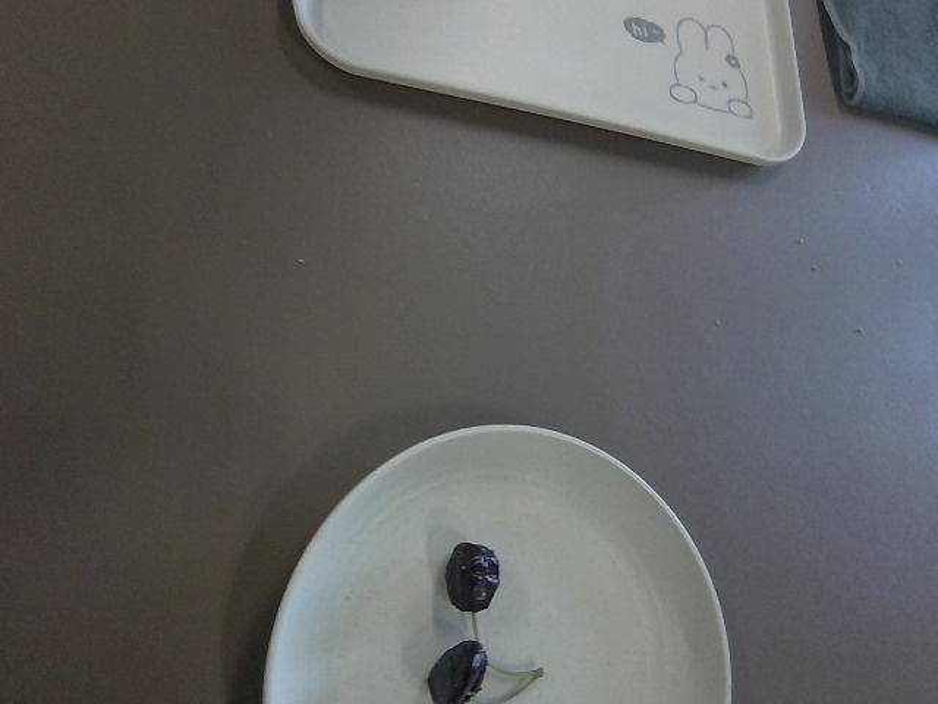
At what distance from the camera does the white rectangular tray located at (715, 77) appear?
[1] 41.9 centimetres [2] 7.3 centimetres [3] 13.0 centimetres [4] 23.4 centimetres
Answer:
[1] 41.9 centimetres
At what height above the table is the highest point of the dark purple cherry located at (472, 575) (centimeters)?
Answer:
2.1 centimetres
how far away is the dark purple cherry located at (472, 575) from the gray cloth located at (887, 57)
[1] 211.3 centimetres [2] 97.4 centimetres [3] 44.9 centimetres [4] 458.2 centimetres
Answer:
[3] 44.9 centimetres
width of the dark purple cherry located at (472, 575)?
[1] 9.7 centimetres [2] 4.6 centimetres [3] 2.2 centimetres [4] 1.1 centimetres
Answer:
[3] 2.2 centimetres
